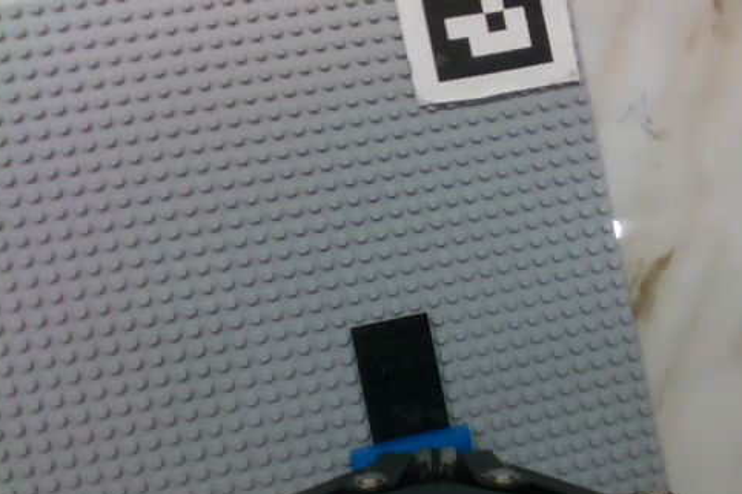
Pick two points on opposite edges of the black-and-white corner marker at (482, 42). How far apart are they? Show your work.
Actual size ≈ 6.9 cm
Opposite edges: (407, 53), (570, 31)
Size in pixels = √((570 - 407)² + (53 - 31)²) = 164 px
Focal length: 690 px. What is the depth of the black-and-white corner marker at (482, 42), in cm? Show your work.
Distance from the camera = focal length · actual size / size in pixels = 690 · 6.9 / 164 = 29.0 cm
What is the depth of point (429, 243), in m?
0.285
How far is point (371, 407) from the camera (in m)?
0.278
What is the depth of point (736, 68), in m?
0.305
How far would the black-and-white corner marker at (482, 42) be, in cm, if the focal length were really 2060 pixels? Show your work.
Distance from the camera = focal length · actual size / size in pixels = 2060 · 6.9 / 164 = 86.7 cm
